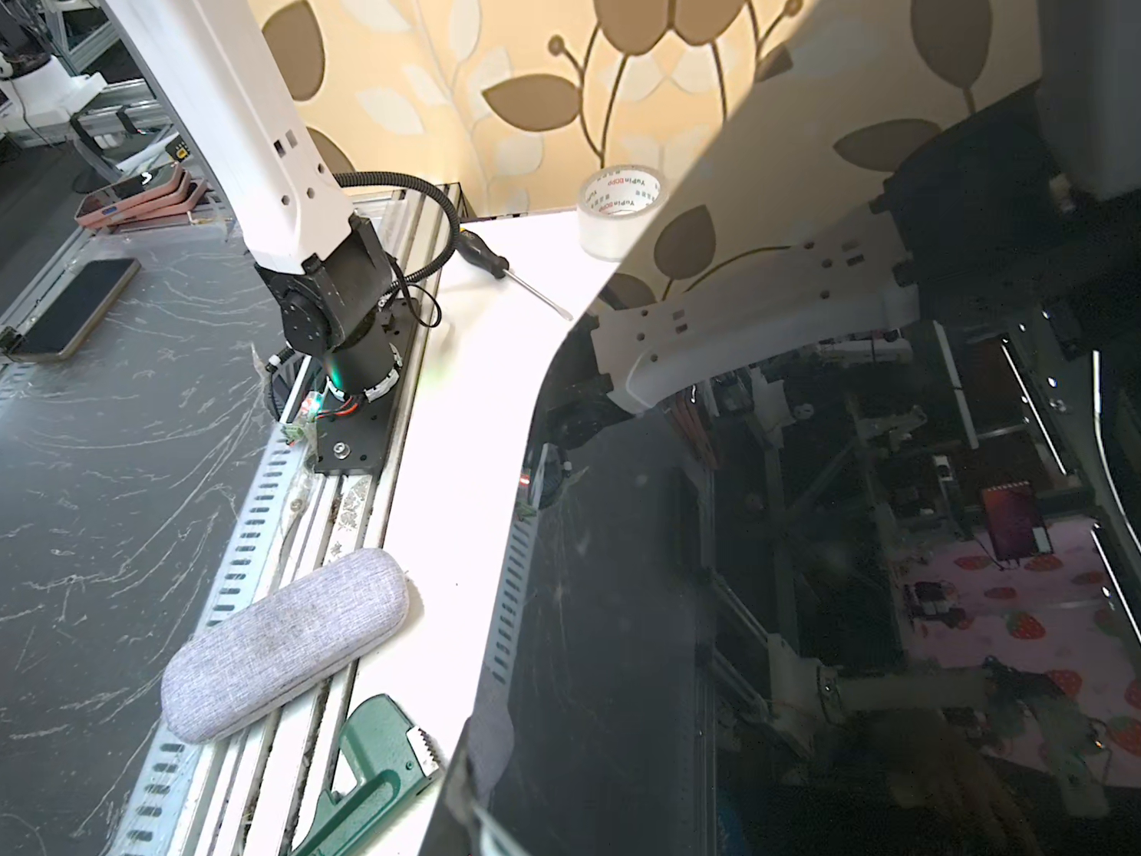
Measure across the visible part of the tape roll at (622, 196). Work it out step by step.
True size ≈ 10.1 cm
Edges: (582, 247), (645, 166)
Size in the image = sqrt((645 - 582)^2 + (247 - 166)^2) = 103 px
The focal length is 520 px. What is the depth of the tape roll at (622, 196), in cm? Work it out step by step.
Distance from the camera = focal length * true size / size in the image = 520 * 10.1 / 103 = 51.0 cm
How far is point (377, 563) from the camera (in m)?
0.355
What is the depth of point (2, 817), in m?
0.334
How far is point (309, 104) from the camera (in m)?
0.609
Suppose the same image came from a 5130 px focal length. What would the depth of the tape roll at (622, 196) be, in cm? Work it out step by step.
Distance from the camera = focal length * true size / size in the image = 5130 * 10.1 / 103 = 503.0 cm
